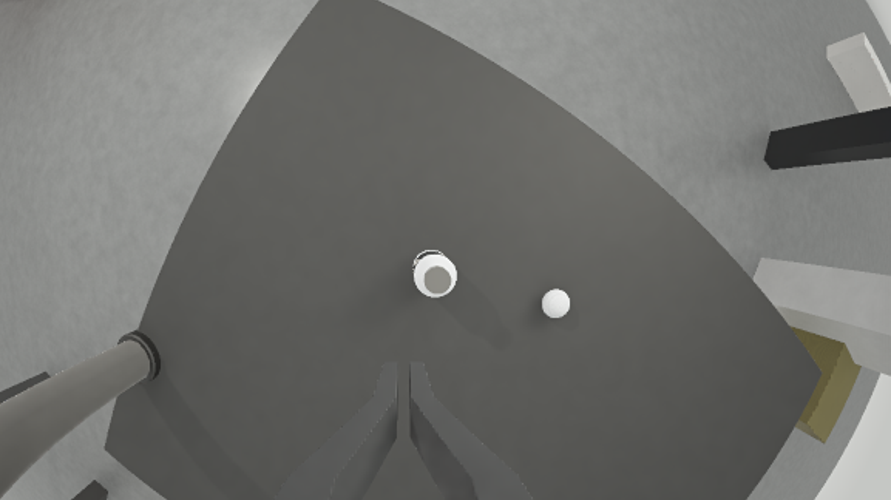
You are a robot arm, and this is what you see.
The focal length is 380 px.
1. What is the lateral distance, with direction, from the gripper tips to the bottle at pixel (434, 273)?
3.4 centimeters right
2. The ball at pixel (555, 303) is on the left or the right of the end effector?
right
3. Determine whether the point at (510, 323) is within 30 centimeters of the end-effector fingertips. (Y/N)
N
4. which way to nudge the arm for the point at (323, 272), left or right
left
